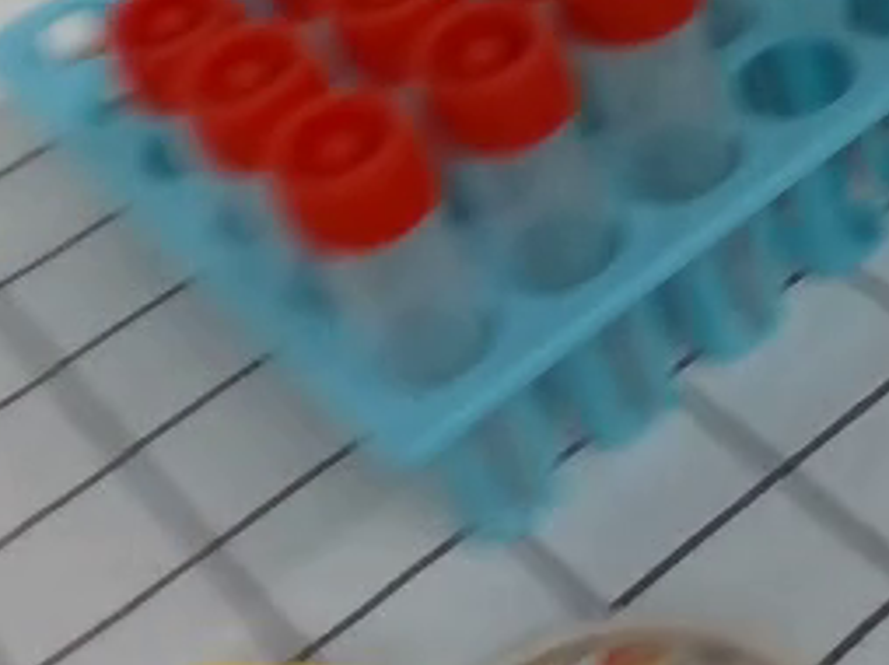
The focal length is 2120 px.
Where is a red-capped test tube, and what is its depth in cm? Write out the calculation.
Position in the image: (491, 64)
Edge pixels: (452, 166), (575, 125)
Size in pixels = sqrt((575 - 452)**2 + (166 - 125)**2) = 130 px
Physical size ~ 2.5 cm
Distance = focal length * physical size / size in pixels = 2120 * 2.5 / 130 = 40.8 cm
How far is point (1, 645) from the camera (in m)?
0.459
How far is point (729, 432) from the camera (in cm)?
46.0
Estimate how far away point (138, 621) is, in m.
0.456
